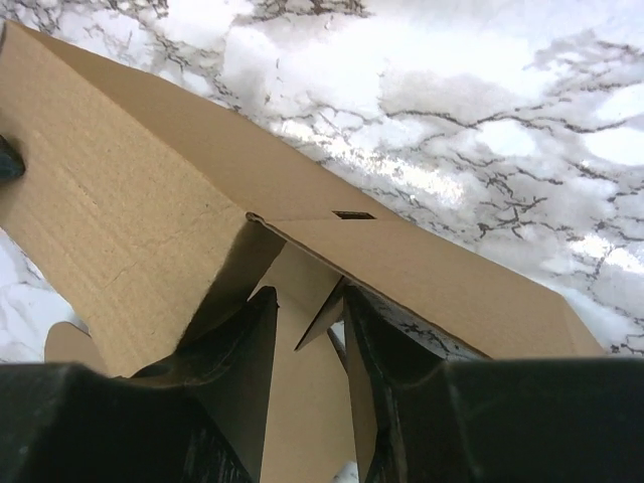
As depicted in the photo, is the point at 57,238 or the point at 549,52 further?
the point at 549,52

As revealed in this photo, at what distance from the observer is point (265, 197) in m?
0.100

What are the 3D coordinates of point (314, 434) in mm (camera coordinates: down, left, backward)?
(89, 5, -184)

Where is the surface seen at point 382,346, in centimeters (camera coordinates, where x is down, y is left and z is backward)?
(2.3, -1.3, -8.8)

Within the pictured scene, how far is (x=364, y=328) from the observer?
0.099 m

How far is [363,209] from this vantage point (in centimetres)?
14.3

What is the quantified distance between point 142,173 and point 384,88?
0.115m

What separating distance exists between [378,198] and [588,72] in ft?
0.290

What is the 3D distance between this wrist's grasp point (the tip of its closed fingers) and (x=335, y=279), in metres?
0.030

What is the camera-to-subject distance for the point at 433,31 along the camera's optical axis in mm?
162

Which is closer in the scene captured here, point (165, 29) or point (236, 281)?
point (236, 281)

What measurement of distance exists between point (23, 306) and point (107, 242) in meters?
0.251

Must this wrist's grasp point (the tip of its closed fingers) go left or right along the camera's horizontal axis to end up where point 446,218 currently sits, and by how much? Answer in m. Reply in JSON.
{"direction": "right", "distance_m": 0.056}

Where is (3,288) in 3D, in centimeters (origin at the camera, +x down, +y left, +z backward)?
(3.4, 24.4, -29.6)

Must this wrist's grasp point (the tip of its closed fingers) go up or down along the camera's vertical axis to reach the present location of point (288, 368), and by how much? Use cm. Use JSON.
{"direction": "down", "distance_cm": 4.0}

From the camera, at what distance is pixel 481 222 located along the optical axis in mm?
156

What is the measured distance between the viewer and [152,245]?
0.095 metres

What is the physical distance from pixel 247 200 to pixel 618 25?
0.474 feet

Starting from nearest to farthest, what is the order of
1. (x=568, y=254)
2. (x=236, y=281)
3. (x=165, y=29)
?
(x=236, y=281) < (x=568, y=254) < (x=165, y=29)

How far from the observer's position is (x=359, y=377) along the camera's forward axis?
0.089 meters

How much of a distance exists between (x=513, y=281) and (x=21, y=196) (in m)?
0.159

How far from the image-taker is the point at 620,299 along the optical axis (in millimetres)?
137

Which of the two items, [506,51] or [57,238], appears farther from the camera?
[506,51]

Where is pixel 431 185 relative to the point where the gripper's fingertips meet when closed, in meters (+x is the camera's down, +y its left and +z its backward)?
(-0.044, -0.050, -0.015)

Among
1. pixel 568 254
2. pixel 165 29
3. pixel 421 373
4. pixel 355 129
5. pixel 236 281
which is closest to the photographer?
pixel 421 373

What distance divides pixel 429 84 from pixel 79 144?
0.426 ft

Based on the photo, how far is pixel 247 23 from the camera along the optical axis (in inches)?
7.87
